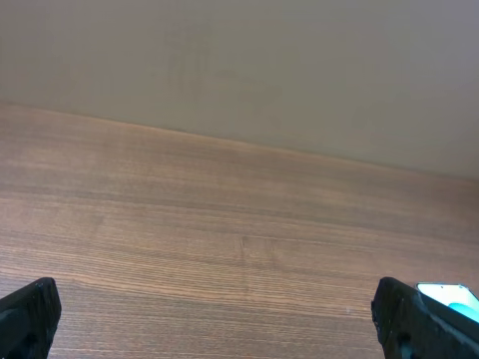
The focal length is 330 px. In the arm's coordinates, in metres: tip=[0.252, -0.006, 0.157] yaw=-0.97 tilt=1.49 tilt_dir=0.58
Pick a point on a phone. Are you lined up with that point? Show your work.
Phone: at (452, 294)
Going straight down, the gripper lands: below the picture
Offset right in the picture ≈ 0.300 m
Offset up in the picture ≈ 0.180 m
Picture right, in the arm's axes = (cos(yaw), sin(yaw)) = (cos(-0.97), sin(-0.97)) = (0.565, -0.825)
Picture up, in the arm's axes = (-sin(yaw), cos(yaw)) = (0.825, 0.565)
Move = offset right · picture right + offset up · picture up = 0.300 · (0.565, -0.825) + 0.180 · (0.825, 0.565) = (0.318, -0.146) m
New position = tip + move = (0.252, -0.006) + (0.318, -0.146) = (0.570, -0.152) m
Length of the move = √(0.318² + (-0.146)²) = 0.350 m
Lined up (within 0.02 m)? 0.350 ≥ 0.02, so no
